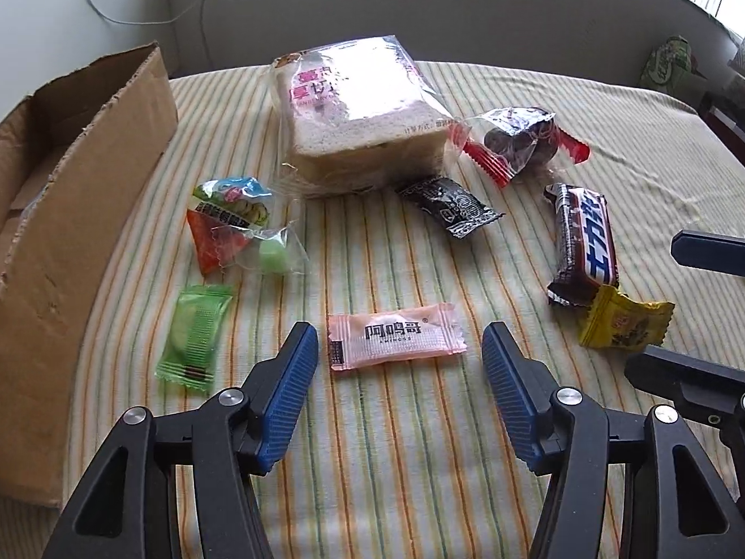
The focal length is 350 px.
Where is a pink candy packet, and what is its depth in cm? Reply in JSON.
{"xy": [397, 337], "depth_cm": 12.3}
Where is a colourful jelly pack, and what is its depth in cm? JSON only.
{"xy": [235, 219], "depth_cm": 13.9}
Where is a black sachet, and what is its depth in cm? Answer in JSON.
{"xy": [449, 205], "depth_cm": 16.1}
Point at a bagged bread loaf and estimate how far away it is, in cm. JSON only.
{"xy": [349, 117], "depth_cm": 16.1}
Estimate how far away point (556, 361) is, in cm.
12.4
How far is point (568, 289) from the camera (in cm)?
13.7
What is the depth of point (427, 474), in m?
0.095
